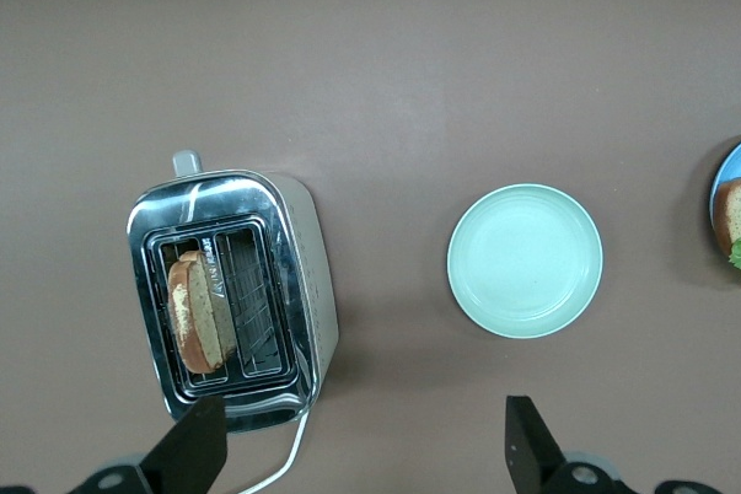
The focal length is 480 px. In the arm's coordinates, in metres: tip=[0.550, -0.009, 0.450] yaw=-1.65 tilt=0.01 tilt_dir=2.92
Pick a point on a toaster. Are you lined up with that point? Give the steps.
Toaster: at (252, 221)
Spot straight below the gripper: (390, 239)
Gap right in the image ≈ -0.123 m
Gap up in the image ≈ 0.041 m
Image right, in the arm's axes = (cos(yaw), sin(yaw)) = (cos(-1.65), sin(-1.65)) = (-0.079, -0.997)
Image up, in the arm's axes = (-sin(yaw), cos(yaw)) = (0.997, -0.079)
Move = gap right × image right + gap up × image up = -0.123 × (-0.079, -0.997) + 0.041 × (0.997, -0.079) = (0.051, 0.119) m
Goal = tip + move = (0.550, -0.009) + (0.051, 0.119) = (0.601, 0.110) m
Length of the move = √(0.051² + 0.119²) = 0.129 m
Lined up (within 0.02 m)? 0.129 ≥ 0.02, so no
